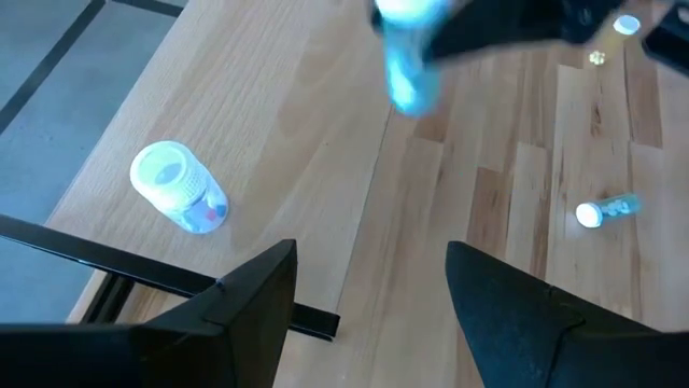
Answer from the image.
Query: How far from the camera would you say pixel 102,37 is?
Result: ~151.9 cm
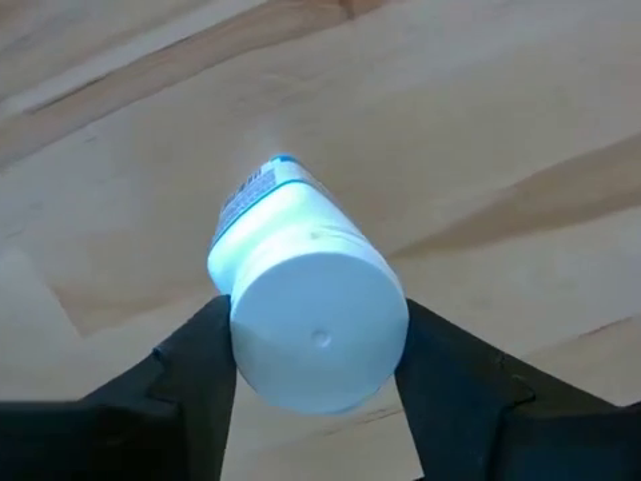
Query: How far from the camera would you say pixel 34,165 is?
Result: ~15.6 cm
